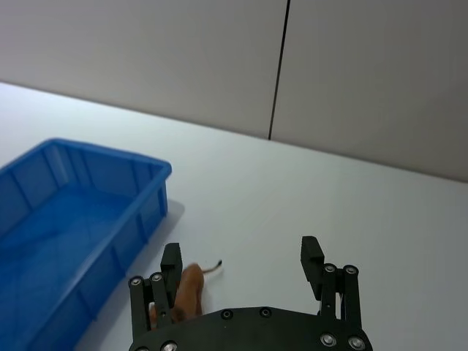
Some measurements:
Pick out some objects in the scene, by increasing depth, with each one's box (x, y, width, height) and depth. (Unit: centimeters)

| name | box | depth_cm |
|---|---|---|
| brown toy animal | [149, 260, 73, 69] | 22.7 |
| blue plastic bin | [0, 140, 171, 211] | 35.7 |

